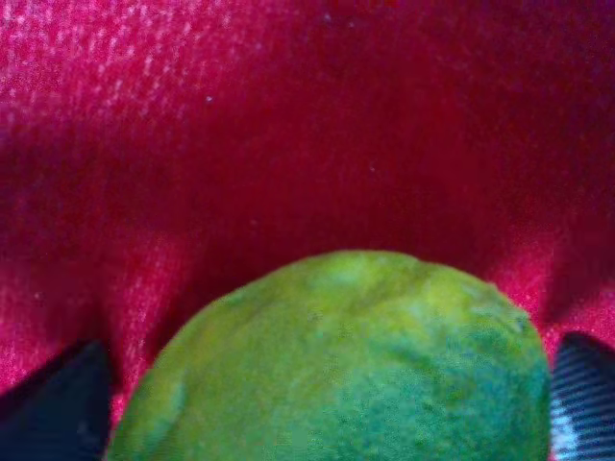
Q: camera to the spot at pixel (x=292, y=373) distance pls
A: ~8.4 cm
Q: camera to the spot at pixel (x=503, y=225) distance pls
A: ~12.1 cm
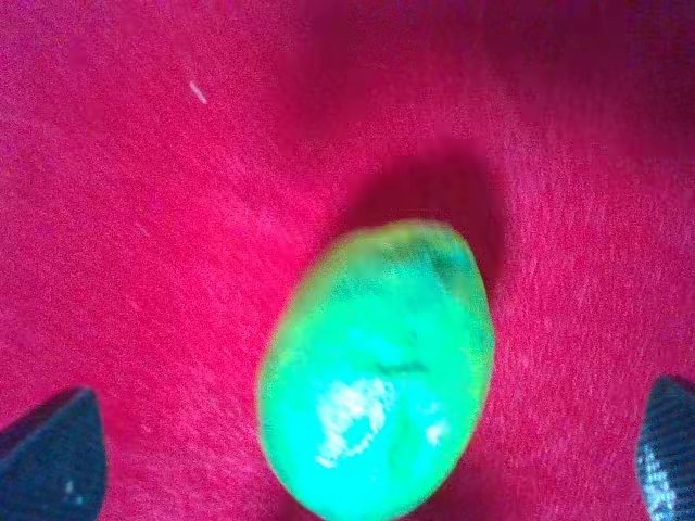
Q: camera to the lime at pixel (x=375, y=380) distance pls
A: ~16.2 cm
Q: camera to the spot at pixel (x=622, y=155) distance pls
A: ~20.2 cm
